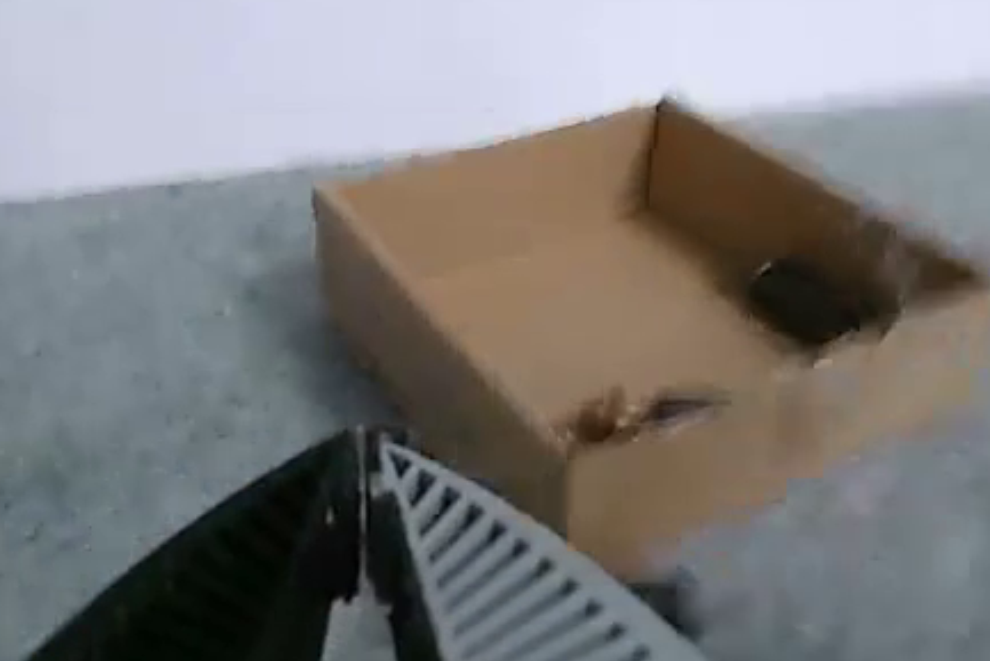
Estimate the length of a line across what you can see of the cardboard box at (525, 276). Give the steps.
True size ≈ 17.9 cm
Edges: (346, 183), (859, 449)
Size in the image = √((859 − 346)² + (449 − 183)²) = 578 px
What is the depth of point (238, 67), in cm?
44.6
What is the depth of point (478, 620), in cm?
10.0
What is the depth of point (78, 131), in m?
0.45
